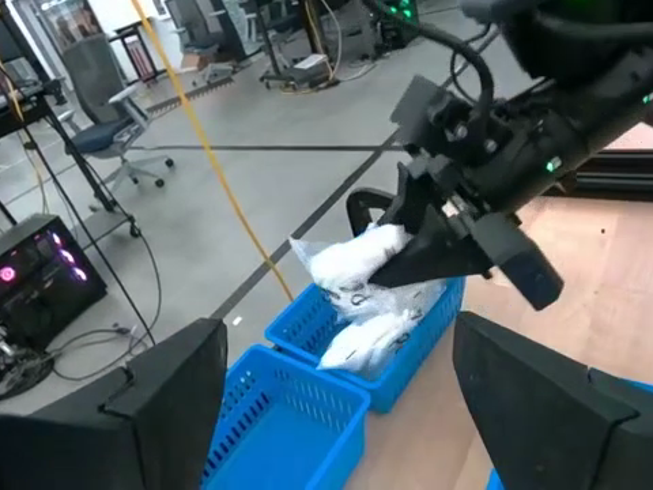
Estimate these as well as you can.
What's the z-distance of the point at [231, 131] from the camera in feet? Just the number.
12.7

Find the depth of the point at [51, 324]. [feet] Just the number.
6.7

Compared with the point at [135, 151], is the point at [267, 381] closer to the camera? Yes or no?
Yes.

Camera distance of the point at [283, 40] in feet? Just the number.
15.5

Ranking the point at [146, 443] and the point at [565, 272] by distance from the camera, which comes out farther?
point at [565, 272]

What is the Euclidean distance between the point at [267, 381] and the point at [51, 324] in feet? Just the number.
7.1

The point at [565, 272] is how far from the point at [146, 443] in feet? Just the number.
1.4

